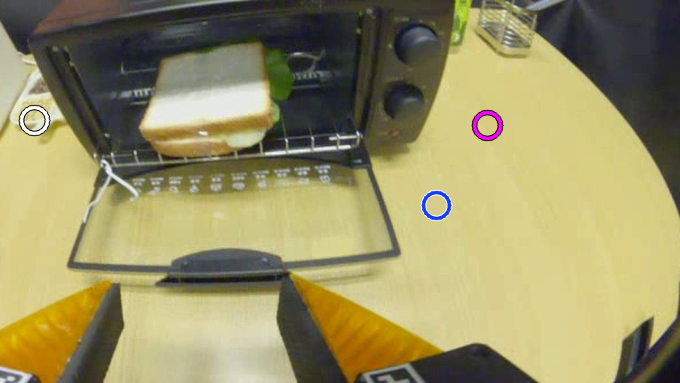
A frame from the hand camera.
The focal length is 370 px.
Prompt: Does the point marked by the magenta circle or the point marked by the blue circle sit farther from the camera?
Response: Probably the point marked by the magenta circle.

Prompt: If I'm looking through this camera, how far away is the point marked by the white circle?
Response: The point marked by the white circle sits about 348 millimeters away.

